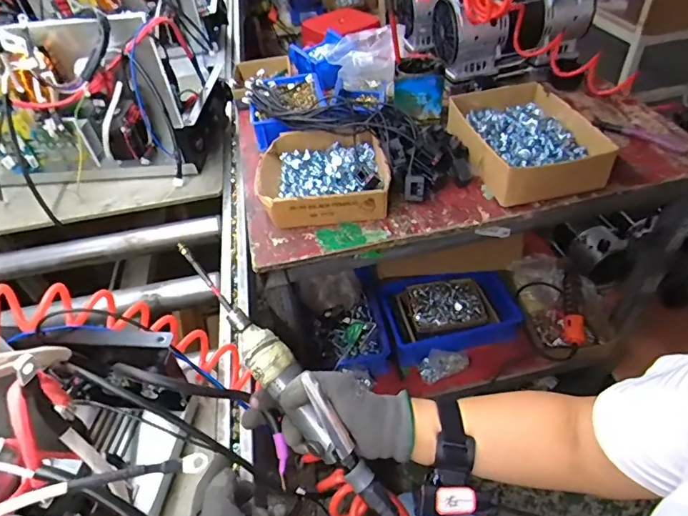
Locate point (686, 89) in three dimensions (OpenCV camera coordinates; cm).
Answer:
(152.3, -74.7, 205.6)

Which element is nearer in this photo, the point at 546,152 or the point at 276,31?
the point at 546,152

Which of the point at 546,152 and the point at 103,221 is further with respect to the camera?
the point at 103,221

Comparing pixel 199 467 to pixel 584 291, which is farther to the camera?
pixel 584 291

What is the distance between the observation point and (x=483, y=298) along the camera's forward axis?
3.674 feet

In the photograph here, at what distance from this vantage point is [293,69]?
1.108m

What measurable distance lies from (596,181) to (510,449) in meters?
0.444

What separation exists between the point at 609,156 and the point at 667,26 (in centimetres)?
217.8

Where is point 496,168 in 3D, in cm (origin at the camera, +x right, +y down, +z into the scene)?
(22.8, -13.5, 69.3)

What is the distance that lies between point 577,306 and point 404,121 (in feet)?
1.987

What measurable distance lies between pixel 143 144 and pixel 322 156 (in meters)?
0.371

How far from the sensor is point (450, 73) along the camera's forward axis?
936 mm

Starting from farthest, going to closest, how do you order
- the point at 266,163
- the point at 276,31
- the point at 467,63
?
1. the point at 276,31
2. the point at 467,63
3. the point at 266,163

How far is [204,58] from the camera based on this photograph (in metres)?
1.331

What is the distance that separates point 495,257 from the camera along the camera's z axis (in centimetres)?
111.3

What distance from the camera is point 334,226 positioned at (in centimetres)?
72.0

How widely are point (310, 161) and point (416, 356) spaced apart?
52.0 cm

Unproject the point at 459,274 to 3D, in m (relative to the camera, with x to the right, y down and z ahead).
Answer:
(0.289, 0.042, 1.154)

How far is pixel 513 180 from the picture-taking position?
26.38 inches

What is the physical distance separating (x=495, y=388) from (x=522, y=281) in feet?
0.884

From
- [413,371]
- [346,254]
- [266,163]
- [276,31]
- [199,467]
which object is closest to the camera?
[199,467]

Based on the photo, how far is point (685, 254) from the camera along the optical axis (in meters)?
1.119

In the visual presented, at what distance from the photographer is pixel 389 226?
704 millimetres
